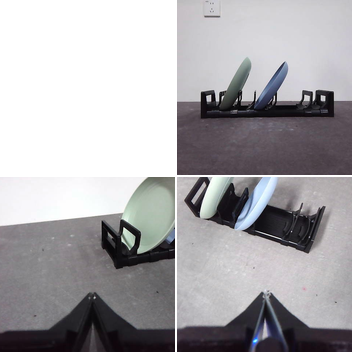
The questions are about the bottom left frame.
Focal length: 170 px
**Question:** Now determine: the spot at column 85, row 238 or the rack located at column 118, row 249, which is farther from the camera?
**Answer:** the spot at column 85, row 238

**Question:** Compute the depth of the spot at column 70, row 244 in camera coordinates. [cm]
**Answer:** about 49.8 cm

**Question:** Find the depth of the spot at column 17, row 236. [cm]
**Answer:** about 57.4 cm

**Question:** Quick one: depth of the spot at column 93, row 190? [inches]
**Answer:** about 27.2 in

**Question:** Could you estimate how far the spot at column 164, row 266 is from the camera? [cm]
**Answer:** about 36.7 cm

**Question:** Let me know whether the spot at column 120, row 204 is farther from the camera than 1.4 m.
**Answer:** no

